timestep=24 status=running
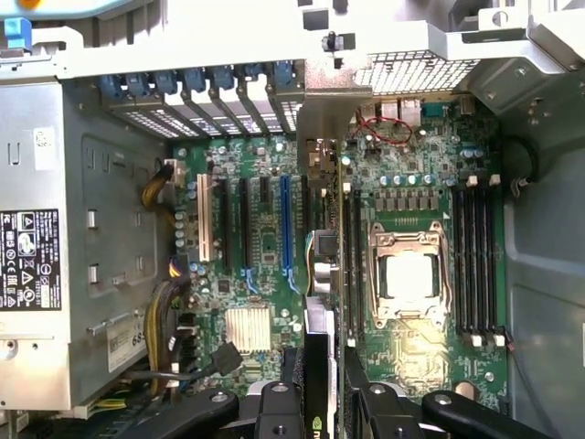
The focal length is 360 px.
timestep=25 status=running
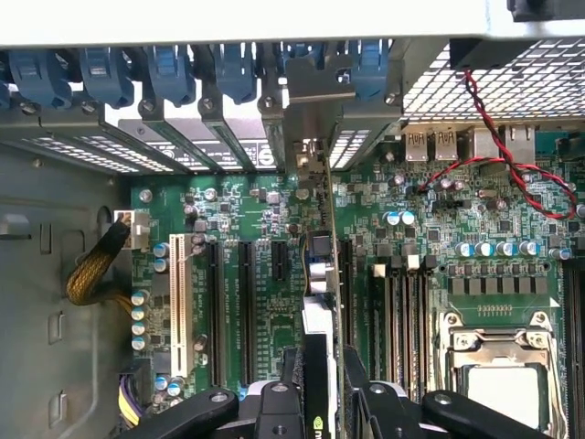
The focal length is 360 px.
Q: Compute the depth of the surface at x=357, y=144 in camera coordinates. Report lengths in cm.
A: 15.7 centimetres
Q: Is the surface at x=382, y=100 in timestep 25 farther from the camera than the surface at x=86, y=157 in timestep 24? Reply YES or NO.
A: NO
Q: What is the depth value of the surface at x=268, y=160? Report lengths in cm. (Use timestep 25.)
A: 20.7 centimetres
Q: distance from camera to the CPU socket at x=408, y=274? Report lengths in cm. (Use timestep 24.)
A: 34.1 centimetres
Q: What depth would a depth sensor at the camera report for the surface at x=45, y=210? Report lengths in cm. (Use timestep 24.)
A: 22.5 centimetres
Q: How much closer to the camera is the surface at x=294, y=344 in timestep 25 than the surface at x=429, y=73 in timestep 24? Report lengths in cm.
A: 3.9 centimetres
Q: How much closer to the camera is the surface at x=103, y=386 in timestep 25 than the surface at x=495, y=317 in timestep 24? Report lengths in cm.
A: 12.9 centimetres
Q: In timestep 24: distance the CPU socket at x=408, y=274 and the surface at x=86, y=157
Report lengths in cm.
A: 28.6 centimetres
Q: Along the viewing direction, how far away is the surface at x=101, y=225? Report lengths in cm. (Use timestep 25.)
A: 21.2 centimetres
